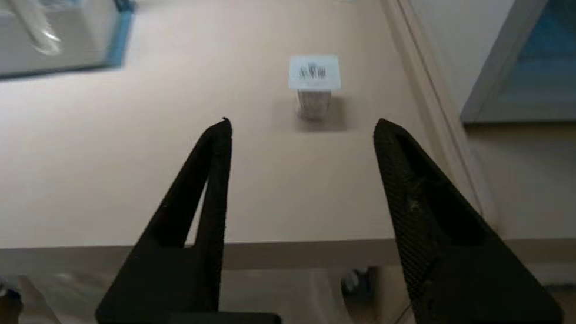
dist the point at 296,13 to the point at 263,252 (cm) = 42.8
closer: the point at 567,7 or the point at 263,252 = point at 263,252
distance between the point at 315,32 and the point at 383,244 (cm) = 36.7
